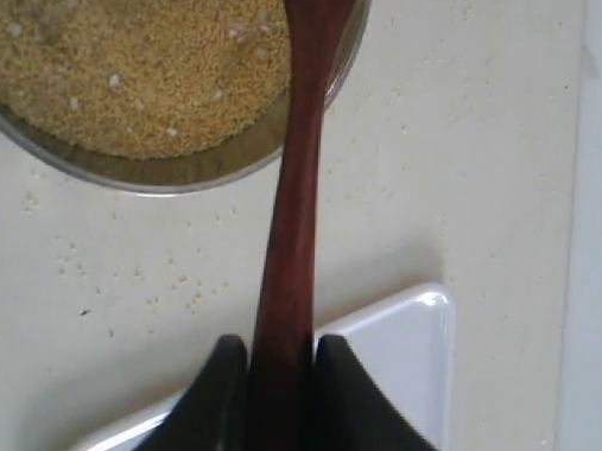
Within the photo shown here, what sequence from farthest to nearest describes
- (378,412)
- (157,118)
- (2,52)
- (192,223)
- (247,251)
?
1. (247,251)
2. (192,223)
3. (157,118)
4. (2,52)
5. (378,412)

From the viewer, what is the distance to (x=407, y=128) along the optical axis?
32.6 cm

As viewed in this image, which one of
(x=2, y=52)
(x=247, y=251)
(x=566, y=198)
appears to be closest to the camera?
(x=2, y=52)

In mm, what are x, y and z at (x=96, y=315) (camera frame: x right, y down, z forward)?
(-89, 39, 253)

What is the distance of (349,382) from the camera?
9.6 cm

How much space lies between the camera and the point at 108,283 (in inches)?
9.89

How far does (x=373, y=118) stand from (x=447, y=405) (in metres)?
0.225

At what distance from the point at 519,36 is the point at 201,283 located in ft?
0.781

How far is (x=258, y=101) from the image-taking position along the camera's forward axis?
214 millimetres

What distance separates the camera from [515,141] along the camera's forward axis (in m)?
0.384

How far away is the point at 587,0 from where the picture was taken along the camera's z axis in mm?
379

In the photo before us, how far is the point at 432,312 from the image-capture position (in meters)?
0.386

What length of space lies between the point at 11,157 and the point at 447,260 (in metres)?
0.268

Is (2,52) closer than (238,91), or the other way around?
(2,52)

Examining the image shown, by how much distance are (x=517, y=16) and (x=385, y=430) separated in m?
0.324

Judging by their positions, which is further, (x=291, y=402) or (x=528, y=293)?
(x=528, y=293)

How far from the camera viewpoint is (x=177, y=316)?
0.277 metres

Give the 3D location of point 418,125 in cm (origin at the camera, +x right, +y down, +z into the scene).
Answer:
(6.6, -5.6, 33.0)

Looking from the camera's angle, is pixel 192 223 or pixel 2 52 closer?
pixel 2 52

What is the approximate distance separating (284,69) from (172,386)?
166 millimetres

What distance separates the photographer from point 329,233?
1.039ft

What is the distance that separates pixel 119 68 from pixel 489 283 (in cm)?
31.7

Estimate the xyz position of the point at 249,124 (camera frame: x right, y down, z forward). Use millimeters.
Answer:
(-19, -37, 214)
